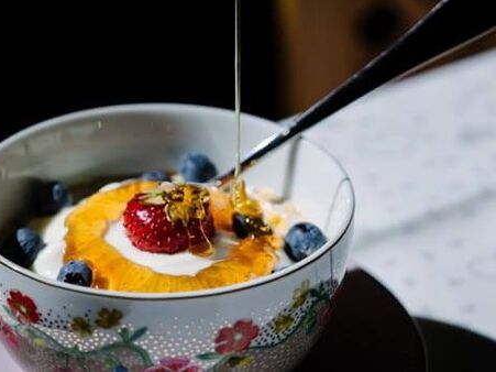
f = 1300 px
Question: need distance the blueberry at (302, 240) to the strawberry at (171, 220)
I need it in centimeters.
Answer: In the real scene, the blueberry at (302, 240) and the strawberry at (171, 220) are separated by 4.9 cm, point to point.

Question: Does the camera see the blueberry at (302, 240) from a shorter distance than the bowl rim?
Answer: No.

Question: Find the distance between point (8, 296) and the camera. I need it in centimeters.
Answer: The distance between the lens and point (8, 296) is 39.7 cm.

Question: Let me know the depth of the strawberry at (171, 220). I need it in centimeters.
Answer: The strawberry at (171, 220) appears at a camera distance of 42.9 cm.

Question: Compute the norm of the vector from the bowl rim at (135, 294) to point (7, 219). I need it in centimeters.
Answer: In the real scene, the bowl rim at (135, 294) and point (7, 219) are separated by 11.1 cm, point to point.

